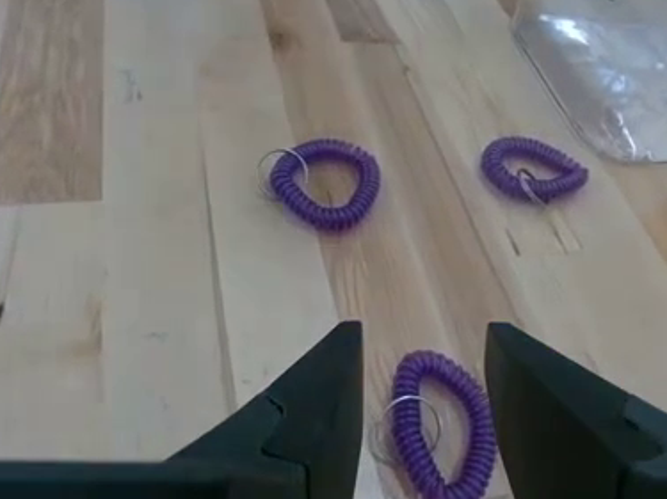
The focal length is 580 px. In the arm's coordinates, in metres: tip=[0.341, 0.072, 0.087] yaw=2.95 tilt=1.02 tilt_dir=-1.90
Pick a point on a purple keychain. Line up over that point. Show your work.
Purple keychain: pixel (441, 427)
Spot straight below the gripper: (333, 482)
Gap right in the picture ≈ 0.039 m
Gap up in the picture ≈ 0.022 m
Picture right, in the arm's axes = (cos(yaw), sin(yaw)) = (cos(2.95), sin(2.95)) = (-0.982, 0.190)
Picture up, in the arm's axes = (-sin(yaw), cos(yaw)) = (-0.190, -0.982)
Move = gap right × picture right + gap up × picture up = 0.039 × (-0.982, 0.190) + 0.022 × (-0.190, -0.982) = (-0.042, -0.014) m
Target = tip + move = (0.341, 0.072) + (-0.042, -0.014) = (0.299, 0.058) m
Distance to move = √((-0.042)² + (-0.014)²) = 0.044 m
Lined up before the move (within 0.02 m)? 0.044 ≥ 0.02, so no
